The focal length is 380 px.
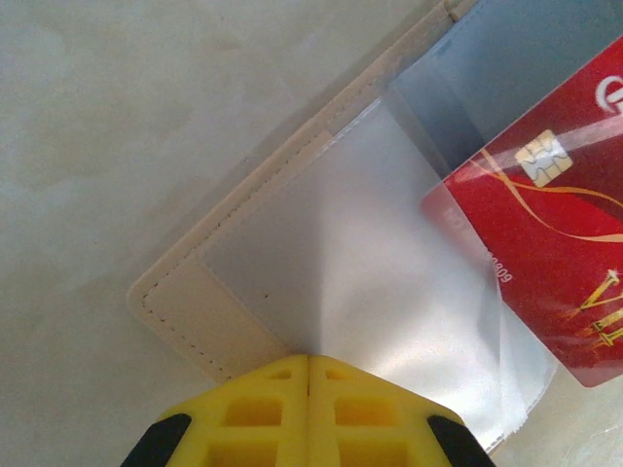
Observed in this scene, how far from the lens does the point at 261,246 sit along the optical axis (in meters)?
0.089

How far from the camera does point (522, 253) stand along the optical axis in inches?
3.68

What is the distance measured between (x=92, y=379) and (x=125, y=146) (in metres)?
0.051

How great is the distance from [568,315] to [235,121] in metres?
0.097

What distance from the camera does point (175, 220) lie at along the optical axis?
8.3cm

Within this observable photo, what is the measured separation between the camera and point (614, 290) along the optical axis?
0.094 m

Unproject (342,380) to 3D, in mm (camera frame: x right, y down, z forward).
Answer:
(7, 29, 77)

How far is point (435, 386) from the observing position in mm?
107

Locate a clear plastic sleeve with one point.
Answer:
(370,253)

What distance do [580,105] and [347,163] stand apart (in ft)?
0.161

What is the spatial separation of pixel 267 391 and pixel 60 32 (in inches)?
3.12

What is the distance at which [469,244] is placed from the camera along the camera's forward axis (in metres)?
0.101

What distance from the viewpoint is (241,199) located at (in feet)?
0.285

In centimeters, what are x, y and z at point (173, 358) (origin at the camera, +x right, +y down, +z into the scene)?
(-3.0, 2.8, 8.7)

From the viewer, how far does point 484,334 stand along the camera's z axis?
4.28 inches

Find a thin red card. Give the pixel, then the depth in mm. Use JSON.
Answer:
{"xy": [555, 253], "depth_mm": 93}
